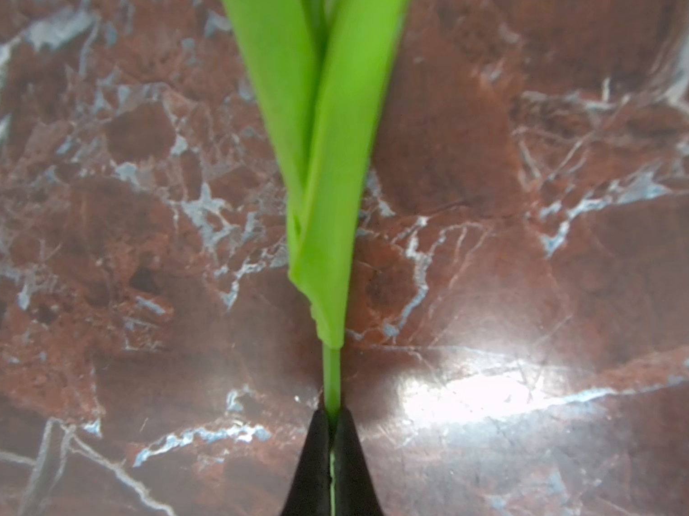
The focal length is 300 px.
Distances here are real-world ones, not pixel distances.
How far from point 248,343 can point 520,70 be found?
0.098m

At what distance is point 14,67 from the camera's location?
0.256ft

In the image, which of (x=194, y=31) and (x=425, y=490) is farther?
(x=425, y=490)

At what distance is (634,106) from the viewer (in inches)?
2.79

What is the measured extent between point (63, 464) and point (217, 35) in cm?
15.1

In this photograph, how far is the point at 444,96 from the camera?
7.3cm

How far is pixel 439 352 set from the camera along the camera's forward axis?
89 millimetres

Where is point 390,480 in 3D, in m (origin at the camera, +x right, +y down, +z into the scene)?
(0.015, 0.069, 0.102)

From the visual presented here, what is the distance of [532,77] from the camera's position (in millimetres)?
71

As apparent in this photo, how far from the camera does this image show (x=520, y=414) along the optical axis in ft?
0.304

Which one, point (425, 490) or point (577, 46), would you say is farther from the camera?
point (425, 490)

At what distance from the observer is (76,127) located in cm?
8.1

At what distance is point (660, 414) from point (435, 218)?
83 mm

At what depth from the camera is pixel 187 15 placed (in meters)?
0.072

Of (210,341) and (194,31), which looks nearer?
(194,31)

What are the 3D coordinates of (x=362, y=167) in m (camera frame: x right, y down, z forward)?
(0.004, -0.021, 0.076)

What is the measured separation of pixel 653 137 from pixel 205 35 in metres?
0.108

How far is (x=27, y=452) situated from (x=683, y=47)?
0.229 metres

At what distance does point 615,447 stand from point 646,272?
51 millimetres

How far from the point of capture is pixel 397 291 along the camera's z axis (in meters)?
0.086

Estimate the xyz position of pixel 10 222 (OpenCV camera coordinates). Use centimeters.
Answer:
(-10.2, -1.0, 8.9)
